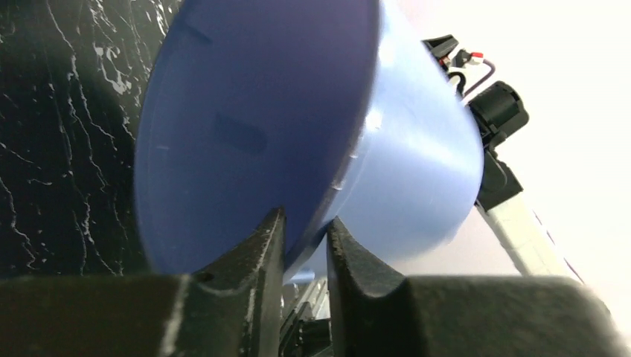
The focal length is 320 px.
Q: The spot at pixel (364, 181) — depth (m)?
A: Approximately 0.13 m
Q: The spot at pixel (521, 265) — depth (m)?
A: Approximately 0.45 m
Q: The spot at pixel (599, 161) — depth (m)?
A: Approximately 0.71 m
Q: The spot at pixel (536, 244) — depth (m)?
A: Approximately 0.45 m
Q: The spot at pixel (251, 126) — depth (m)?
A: Approximately 0.21 m
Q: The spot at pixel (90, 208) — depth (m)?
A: Approximately 0.22 m
